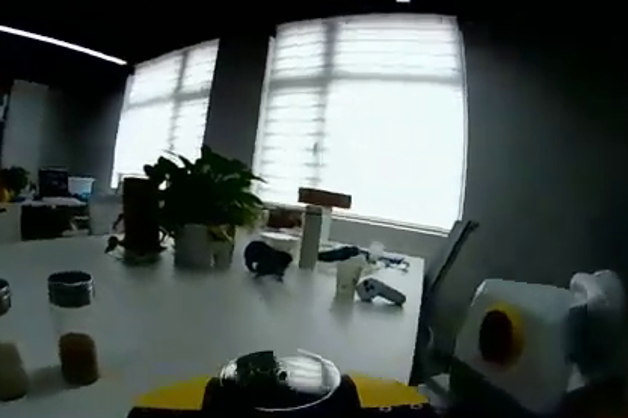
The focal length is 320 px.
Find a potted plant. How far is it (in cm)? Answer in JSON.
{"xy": [207, 199], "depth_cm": 90.4}
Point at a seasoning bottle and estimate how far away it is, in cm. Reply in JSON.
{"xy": [70, 287], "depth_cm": 26.5}
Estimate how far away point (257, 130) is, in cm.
263.4
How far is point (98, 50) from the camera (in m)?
2.790
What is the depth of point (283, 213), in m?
2.085
